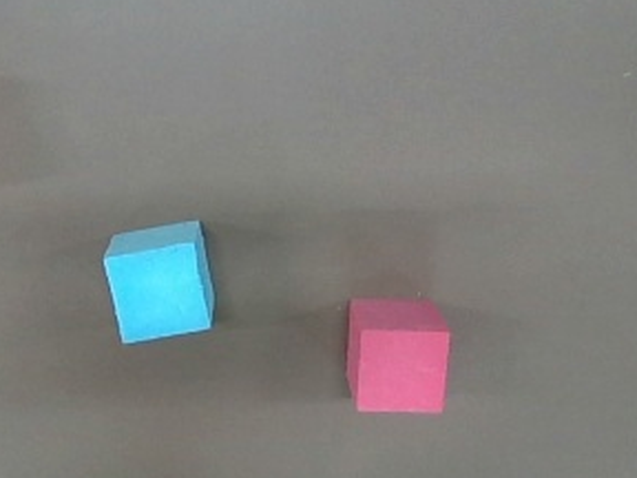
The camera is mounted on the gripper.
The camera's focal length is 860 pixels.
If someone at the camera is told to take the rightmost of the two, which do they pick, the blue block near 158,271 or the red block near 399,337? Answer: the red block
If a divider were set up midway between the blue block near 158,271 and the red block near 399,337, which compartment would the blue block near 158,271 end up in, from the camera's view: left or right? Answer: left
